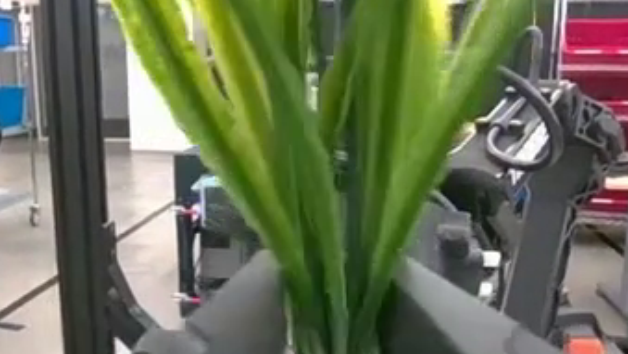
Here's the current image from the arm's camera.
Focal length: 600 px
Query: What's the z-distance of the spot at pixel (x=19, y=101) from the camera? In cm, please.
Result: 408 cm or so.
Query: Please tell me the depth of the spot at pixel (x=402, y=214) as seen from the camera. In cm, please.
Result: About 10 cm.
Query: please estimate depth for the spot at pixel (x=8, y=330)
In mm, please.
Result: It's roughly 2675 mm from the lens.
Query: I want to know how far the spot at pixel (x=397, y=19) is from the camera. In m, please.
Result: I'd estimate 0.09 m.
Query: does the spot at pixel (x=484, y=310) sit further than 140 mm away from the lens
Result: No.
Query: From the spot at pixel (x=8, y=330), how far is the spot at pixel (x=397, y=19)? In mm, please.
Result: About 3040 mm, straight-line.
